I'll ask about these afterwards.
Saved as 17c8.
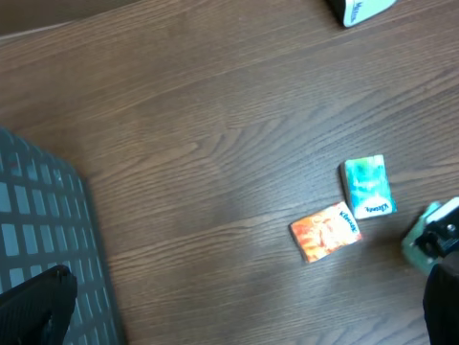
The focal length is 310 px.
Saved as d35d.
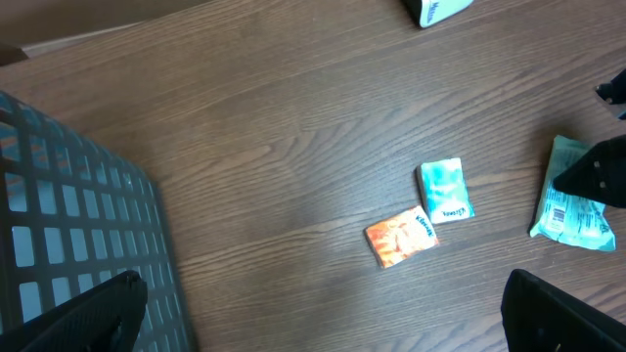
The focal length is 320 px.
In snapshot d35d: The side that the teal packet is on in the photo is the right.
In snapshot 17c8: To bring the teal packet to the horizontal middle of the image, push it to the left.
